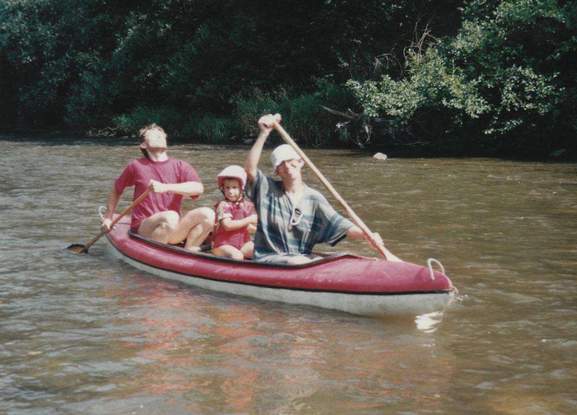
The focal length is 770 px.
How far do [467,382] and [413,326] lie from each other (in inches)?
41.4

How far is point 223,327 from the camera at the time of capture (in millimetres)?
5230

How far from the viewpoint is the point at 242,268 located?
5.90 m

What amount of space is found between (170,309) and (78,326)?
72 centimetres

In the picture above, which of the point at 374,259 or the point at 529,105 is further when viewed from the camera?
the point at 529,105

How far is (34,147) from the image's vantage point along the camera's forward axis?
73.6 ft

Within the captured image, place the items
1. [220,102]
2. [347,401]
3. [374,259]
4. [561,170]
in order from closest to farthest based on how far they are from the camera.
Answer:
[347,401] → [374,259] → [561,170] → [220,102]

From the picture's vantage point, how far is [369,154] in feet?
63.2

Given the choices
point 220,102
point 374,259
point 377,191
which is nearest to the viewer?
point 374,259

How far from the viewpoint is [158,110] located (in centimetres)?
2859

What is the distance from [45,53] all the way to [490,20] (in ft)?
63.0

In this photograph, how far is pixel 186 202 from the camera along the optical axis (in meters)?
11.4

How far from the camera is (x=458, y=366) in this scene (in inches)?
173

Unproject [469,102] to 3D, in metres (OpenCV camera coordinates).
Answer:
(4.07, -2.37, 17.22)

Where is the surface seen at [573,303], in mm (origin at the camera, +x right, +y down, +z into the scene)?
(2096, 709, 5645)

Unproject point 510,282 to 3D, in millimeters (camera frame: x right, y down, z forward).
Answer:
(1827, 621, 6305)

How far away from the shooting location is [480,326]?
17.0 feet

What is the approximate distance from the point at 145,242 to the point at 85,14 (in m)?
25.6

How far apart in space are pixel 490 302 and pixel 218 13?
24.7m

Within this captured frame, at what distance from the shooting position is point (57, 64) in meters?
30.5

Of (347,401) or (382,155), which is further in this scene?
(382,155)

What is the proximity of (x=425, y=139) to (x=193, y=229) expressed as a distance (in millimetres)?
15209
